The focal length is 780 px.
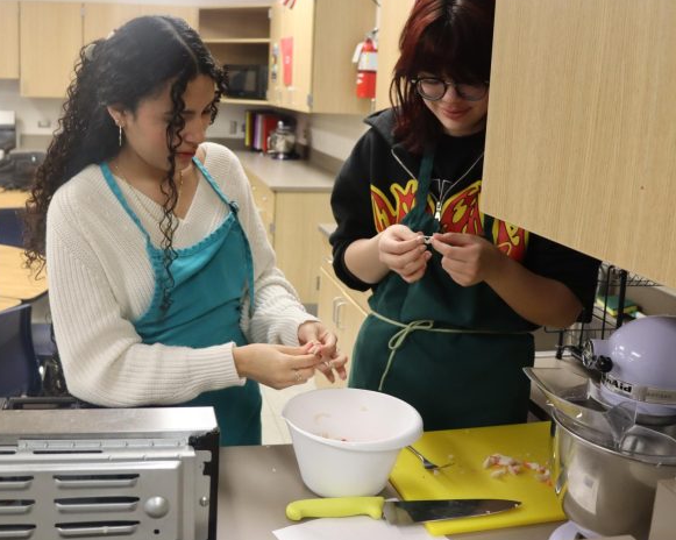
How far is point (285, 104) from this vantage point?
5.36 metres

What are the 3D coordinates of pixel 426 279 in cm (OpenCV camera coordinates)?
(17, 2, 152)

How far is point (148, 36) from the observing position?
4.42 ft

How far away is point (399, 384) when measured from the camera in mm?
1568

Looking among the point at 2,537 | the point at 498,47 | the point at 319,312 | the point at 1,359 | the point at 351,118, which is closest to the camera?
the point at 2,537

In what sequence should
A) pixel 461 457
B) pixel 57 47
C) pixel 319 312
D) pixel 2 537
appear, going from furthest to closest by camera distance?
pixel 57 47
pixel 319 312
pixel 461 457
pixel 2 537

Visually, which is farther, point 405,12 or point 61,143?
point 405,12

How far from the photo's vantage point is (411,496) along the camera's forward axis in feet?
3.94

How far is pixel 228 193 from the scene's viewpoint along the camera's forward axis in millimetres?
1559

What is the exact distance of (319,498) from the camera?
1158mm

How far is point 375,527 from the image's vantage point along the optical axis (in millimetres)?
1103

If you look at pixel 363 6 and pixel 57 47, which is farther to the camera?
pixel 57 47

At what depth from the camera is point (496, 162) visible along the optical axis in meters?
1.04

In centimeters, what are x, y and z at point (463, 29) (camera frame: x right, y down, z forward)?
(22, -41, 134)

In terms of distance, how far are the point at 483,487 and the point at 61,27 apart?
5.69m

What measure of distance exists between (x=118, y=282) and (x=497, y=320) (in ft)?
2.32

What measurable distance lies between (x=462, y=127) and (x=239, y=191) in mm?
463

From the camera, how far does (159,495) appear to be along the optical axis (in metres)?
0.83

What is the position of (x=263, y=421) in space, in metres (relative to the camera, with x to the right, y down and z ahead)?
(-0.34, 0.70, 3.58)

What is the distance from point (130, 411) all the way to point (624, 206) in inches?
24.0

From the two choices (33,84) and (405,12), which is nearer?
(405,12)

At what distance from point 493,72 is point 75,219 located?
716 mm

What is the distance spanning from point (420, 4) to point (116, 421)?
91 cm
